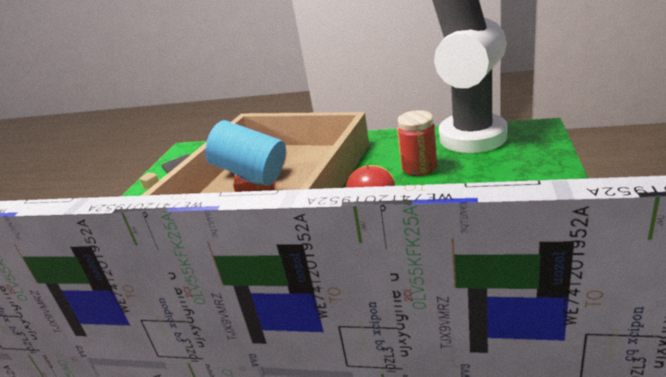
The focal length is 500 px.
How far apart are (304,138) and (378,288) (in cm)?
82.2

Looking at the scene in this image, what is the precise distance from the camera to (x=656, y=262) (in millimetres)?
270

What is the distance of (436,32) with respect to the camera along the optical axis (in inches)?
83.44

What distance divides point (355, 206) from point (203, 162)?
0.78 meters

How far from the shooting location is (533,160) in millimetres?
915

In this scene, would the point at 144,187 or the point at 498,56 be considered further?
the point at 144,187

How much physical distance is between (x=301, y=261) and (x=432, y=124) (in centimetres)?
62.9

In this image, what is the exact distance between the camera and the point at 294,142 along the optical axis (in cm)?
113.1

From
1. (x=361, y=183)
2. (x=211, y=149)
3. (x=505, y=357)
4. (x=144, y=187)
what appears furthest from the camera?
(x=144, y=187)

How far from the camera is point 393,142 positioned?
107.2 centimetres

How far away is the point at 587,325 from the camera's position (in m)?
0.30

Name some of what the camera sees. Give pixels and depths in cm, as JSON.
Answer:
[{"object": "cube", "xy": [148, 181], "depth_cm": 104.8}, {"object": "jar", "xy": [417, 143], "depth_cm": 89.2}, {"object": "mug", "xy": [245, 152], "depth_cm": 84.7}]

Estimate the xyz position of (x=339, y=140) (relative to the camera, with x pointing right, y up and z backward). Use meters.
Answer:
(0.012, 0.089, -0.942)

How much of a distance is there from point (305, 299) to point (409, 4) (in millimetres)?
1964

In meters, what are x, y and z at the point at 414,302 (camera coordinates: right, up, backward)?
(0.051, -0.072, -0.318)

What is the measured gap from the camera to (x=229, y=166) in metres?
0.87

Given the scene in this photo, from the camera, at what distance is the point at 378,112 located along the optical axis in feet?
7.74

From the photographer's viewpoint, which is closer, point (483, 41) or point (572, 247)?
point (572, 247)
